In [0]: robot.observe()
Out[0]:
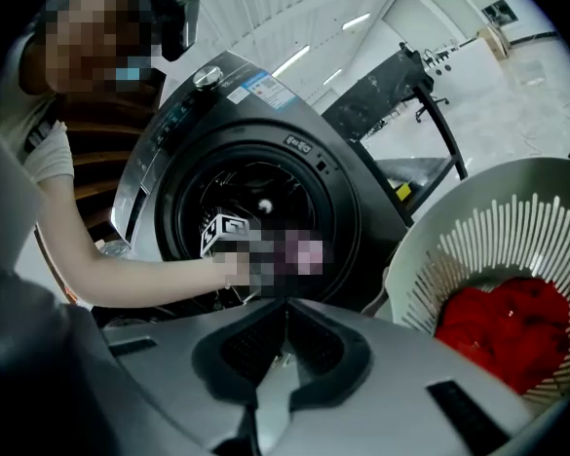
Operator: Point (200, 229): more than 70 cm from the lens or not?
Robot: no
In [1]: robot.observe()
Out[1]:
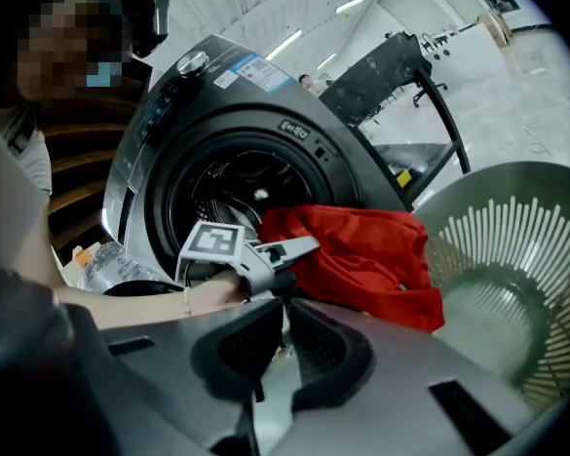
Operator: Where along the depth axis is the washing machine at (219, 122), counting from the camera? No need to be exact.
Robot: It's roughly 22 cm from the lens.
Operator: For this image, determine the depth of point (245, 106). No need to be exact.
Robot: 22 cm from the camera.
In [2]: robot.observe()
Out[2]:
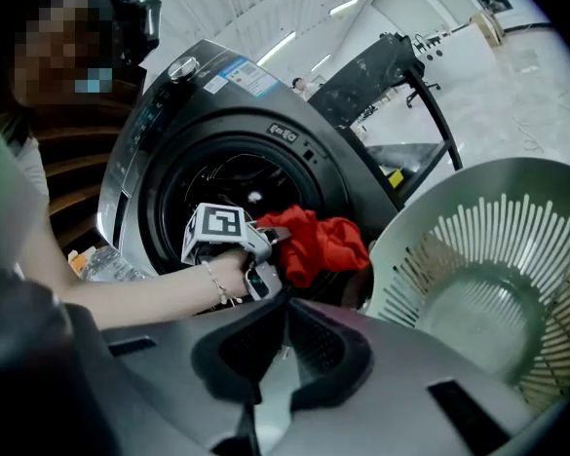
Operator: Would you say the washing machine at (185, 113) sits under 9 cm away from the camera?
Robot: no
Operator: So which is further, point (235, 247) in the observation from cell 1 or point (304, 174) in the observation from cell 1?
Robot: Probably point (304, 174) in the observation from cell 1.
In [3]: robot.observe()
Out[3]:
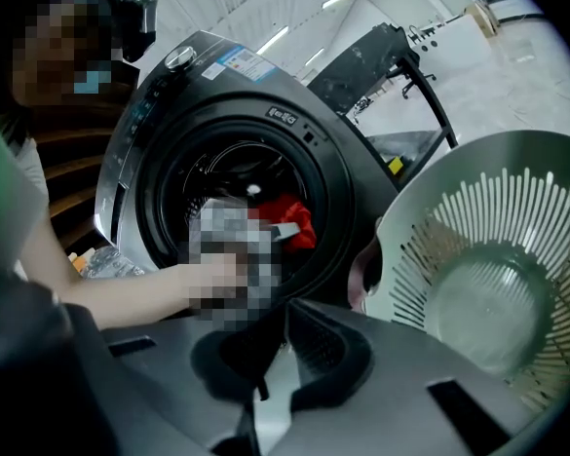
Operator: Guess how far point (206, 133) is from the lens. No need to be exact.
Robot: Point (206, 133) sits about 23 cm away.
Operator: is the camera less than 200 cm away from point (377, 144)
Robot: yes
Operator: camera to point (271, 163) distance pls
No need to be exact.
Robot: Somewhere near 67 cm.
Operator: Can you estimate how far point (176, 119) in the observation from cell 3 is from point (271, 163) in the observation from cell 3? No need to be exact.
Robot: Somewhere around 50 cm.
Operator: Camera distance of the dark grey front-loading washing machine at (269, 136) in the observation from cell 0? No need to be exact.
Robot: 27 cm from the camera.
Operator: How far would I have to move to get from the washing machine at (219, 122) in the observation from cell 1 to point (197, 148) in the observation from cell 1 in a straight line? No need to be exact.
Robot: 7 cm
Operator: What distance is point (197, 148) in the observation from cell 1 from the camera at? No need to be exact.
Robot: It's about 24 cm away.
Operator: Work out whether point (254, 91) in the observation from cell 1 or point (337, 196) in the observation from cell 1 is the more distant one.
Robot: Point (337, 196) in the observation from cell 1, it's more distant.
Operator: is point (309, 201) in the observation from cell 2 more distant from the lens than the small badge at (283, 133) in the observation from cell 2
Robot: yes
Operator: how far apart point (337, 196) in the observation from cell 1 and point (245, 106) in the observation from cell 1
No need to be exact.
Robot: 25 cm or so.
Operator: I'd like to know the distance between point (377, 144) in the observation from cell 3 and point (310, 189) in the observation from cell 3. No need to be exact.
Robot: Roughly 87 cm in a straight line.
